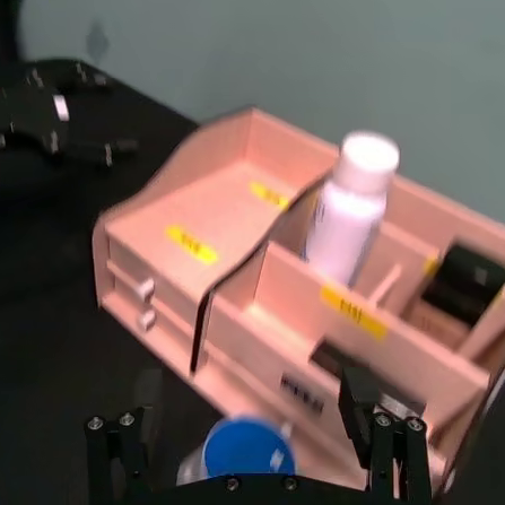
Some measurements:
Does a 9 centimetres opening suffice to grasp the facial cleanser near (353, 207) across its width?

Yes.

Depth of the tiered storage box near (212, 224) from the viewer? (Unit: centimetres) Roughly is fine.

36 centimetres from the camera.

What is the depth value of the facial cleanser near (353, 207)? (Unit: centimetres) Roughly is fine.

It's about 27 centimetres away.

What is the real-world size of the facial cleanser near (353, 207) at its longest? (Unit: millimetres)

I'd say 97 millimetres.

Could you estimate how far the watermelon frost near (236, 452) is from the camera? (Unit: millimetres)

The depth is 249 millimetres.

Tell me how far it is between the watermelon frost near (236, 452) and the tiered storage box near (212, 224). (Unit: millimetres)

That's roughly 174 millimetres.

